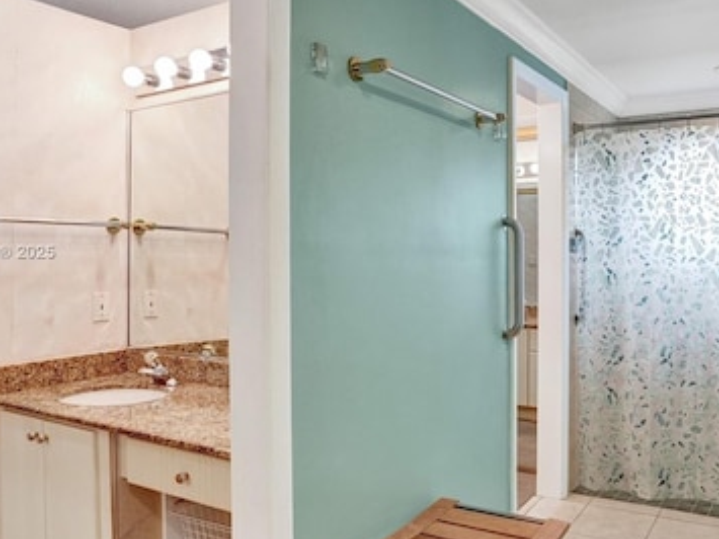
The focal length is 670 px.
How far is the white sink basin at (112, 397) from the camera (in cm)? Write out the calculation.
Edges: (63, 397), (163, 397)
Actual span: about 37.8 cm
Apparent span = 163 - 63 = 100 px
Distance from the camera = focal length * actual span / apparent span = 670 * 37.8 / 100 = 253.3 cm
